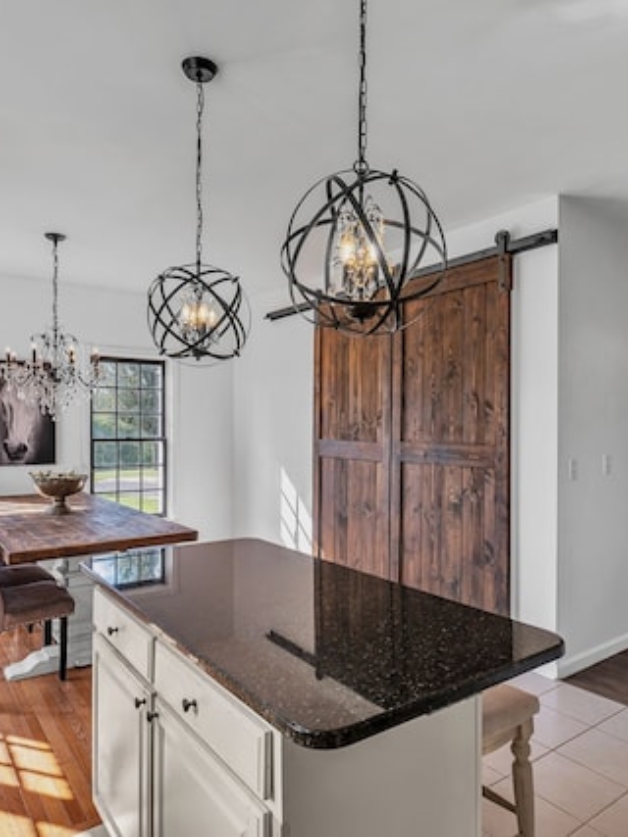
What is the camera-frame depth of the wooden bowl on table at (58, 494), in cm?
413.3
